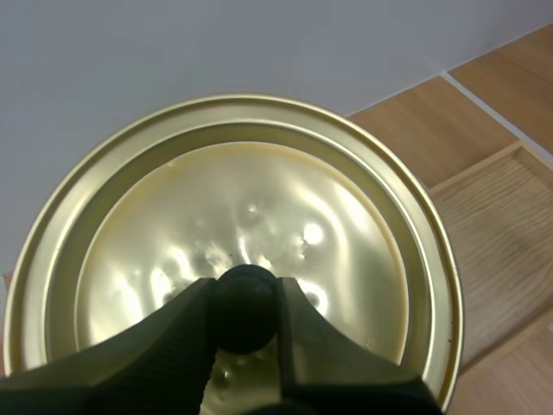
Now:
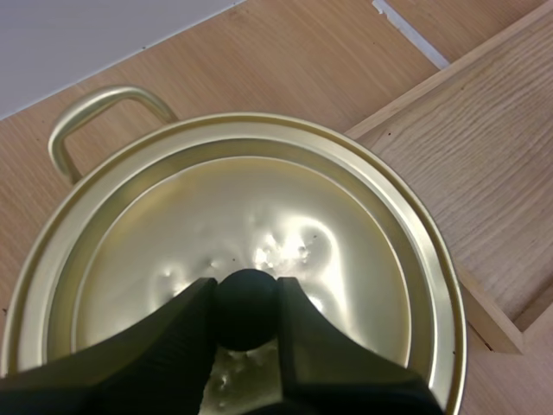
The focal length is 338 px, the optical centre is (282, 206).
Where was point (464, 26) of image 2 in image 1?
[442, 163]
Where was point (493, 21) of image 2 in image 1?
[464, 160]
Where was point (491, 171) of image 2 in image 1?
hidden
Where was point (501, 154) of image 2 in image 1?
[458, 256]
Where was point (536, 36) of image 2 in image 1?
[492, 173]
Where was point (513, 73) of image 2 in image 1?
[473, 199]
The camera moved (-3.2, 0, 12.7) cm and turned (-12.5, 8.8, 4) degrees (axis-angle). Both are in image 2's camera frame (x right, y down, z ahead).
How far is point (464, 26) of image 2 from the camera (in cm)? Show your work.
Same point in image 1: (442, 163)
Lens distortion: small
With the camera's turn undone = (442, 163) rotated by (12.5, -8.8, -4) degrees = (383, 80)
Parallax in x = 383 - 464 = -81 px
Pixels from centre = 383 - 282 = 101 px
Depth = (focal length * move right - pixels from centre * move ahead) / parallax = (338 * (-3.2) - 101 * 12.7) / (-81) = (-1081.6 - 1282.7) / (-81) = -2364.3 / (-81) = 29.2 cm
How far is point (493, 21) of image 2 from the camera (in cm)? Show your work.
Same point in image 1: (464, 160)
Lens distortion: small
With the camera's turn undone = (464, 160) rotated by (12.5, -8.8, -4) degrees = (404, 76)
Parallax in x = 404 - 493 = -89 px
Pixels from centre = 404 - 282 = 122 px
Depth = (focal length * move right - pixels from centre * move ahead) / parallax = (338 * (-3.2) - 122 * 12.7) / (-89) = (-1081.6 - 1549.4) / (-89) = -2631 / (-89) = 29.6 cm
